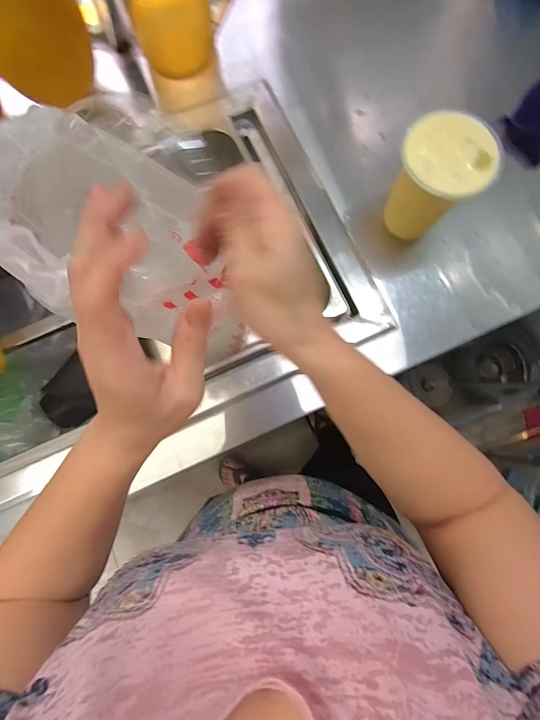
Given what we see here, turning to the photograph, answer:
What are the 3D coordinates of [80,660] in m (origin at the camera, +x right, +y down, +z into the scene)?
(-0.099, 0.156, 0.187)

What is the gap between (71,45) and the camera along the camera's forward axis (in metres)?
0.46

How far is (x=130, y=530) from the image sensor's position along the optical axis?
4.137 ft

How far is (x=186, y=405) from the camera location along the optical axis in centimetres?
20.3

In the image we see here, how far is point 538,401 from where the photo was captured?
1.31 metres

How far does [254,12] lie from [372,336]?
0.62 metres

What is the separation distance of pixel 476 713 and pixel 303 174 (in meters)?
0.60

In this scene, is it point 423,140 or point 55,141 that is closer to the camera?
point 55,141

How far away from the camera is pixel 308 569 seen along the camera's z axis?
21.3cm

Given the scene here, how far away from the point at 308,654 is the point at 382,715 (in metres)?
0.04

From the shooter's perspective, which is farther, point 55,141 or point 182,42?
point 182,42

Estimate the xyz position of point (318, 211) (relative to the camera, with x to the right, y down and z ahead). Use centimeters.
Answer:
(7.2, -22.2, 53.7)

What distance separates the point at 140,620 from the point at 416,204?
0.51 metres

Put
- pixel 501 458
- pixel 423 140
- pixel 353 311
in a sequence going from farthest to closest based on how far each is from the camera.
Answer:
1. pixel 501 458
2. pixel 353 311
3. pixel 423 140

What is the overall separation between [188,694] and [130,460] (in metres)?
0.12

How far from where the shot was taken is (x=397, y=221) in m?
0.50

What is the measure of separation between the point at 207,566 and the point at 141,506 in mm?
1187

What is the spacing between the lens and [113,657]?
184 mm

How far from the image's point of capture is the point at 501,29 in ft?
2.26

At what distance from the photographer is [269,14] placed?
2.126 feet

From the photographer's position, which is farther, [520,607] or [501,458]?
[501,458]

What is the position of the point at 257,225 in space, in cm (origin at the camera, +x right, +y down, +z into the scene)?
(-0.7, -7.3, 19.5)

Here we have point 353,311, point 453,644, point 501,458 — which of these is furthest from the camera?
point 501,458
